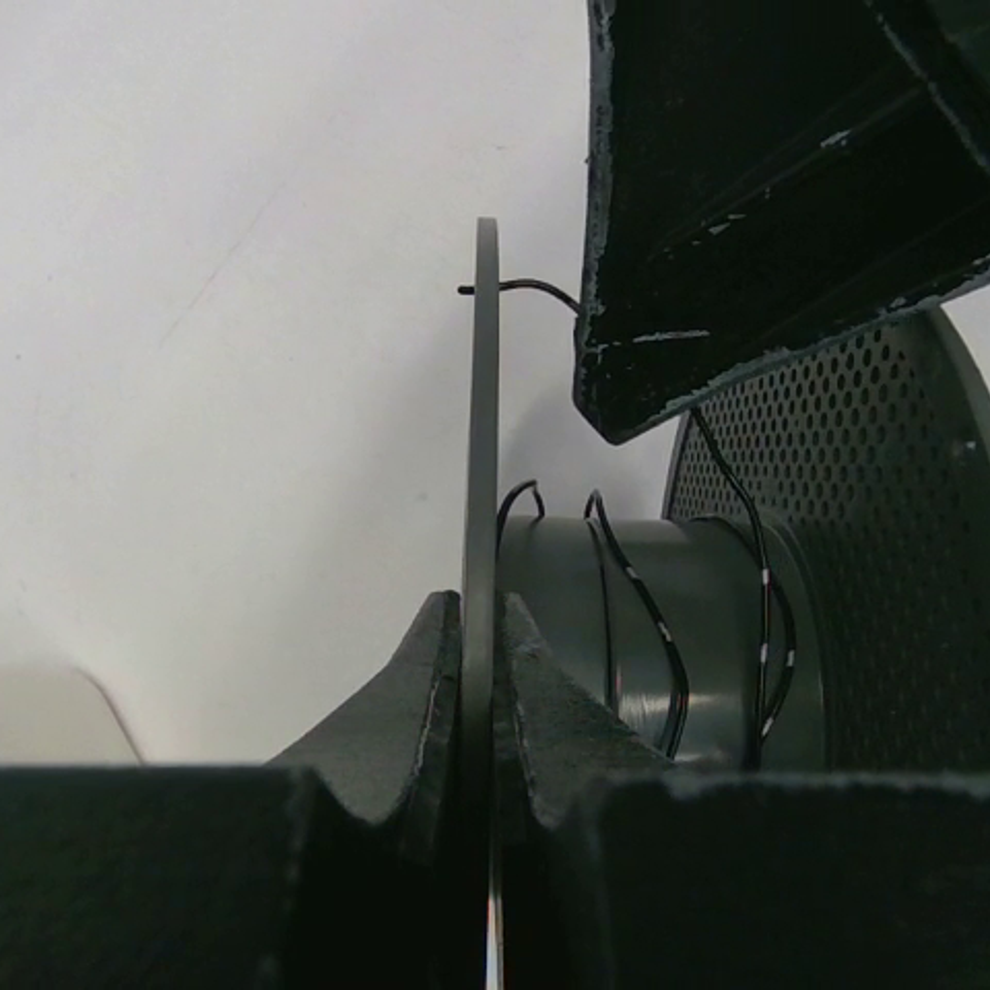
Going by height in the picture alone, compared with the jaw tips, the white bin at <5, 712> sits lower.
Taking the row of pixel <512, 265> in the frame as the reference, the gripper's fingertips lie below it.
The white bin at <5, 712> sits 23.5 cm from the gripper's fingertips.
